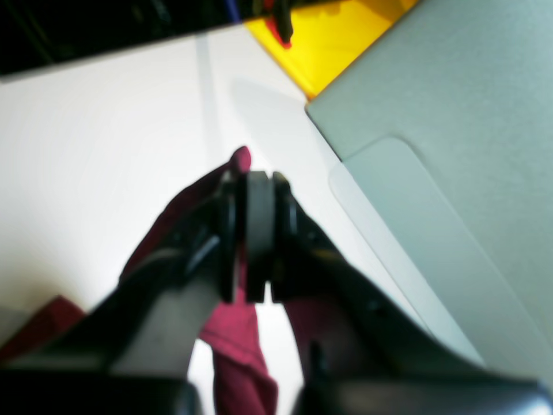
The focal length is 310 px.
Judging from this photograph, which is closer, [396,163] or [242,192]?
[242,192]

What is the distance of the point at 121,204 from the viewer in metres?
0.294

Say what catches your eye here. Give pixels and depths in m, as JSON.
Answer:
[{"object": "grey panel", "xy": [478, 143], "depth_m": 0.382}, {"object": "table", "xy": [17, 172], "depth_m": 0.252}]

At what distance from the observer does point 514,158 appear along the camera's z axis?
0.369 metres

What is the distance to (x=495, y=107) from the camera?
357mm

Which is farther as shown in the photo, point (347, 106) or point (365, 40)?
point (365, 40)

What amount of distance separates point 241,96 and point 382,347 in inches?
16.52

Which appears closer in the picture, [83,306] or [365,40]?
[83,306]

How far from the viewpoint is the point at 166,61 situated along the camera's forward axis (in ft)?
1.250

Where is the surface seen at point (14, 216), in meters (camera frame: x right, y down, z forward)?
(-0.220, 0.007, 0.241)

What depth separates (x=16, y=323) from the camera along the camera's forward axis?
21.9 cm

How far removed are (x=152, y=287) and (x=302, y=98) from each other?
18.89 inches

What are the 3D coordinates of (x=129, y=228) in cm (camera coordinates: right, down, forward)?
(-14.2, 2.0, 29.0)

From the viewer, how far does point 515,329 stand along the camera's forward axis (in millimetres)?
467

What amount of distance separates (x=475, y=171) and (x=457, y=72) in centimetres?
11.8

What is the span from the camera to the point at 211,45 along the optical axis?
43.3 cm

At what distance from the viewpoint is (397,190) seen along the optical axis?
18.48 inches

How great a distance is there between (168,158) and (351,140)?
0.885ft
